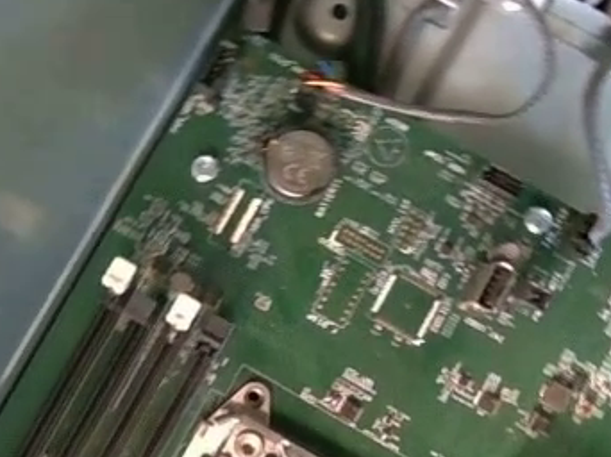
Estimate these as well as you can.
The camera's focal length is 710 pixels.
depth of the spot at (368, 193)
In centimetres, please. 21.6
Distance of the spot at (592, 220) from the lens in centimetres? 21.4
Depth estimate for the spot at (479, 240), please. In centimetres, please. 21.7
Give the depth of the spot at (518, 397) relative to the camera. In centimetres, please. 21.1
Depth estimate for the spot at (426, 216), please. In centimetres, please. 21.6
Distance of the spot at (426, 216) relative to the spot at (338, 366) in centimetres? 5.2
Can you tell how far the spot at (338, 366) is from the camera in centimetres? 20.8
I'm wondering how far the spot at (479, 240) is from the spot at (592, 220). In centimetres, please. 3.3
